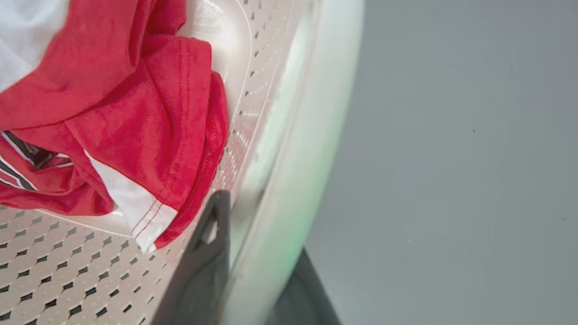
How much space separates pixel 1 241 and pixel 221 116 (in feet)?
0.555

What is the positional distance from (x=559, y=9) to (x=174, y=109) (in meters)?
0.439

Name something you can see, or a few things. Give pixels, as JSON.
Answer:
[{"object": "garment", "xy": [6, 39]}]

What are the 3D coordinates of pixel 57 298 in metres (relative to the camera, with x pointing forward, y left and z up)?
(0.175, 0.135, -0.080)

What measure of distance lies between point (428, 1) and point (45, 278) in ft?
1.414

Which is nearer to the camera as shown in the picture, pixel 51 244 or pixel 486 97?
pixel 51 244

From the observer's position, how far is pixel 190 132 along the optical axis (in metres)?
0.225

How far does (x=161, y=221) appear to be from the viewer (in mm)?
214

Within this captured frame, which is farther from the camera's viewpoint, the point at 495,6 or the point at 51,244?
the point at 495,6

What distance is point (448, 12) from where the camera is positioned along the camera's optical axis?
0.389 m

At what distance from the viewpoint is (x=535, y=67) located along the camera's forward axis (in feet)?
1.301

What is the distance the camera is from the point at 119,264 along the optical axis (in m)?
0.207

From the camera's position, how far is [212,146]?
9.15 inches

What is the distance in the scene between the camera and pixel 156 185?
211 mm

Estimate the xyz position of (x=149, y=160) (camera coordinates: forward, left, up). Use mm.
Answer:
(207, 90, 2)

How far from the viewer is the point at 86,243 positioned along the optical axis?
21.3cm

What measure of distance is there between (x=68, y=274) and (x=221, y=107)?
15.0 centimetres
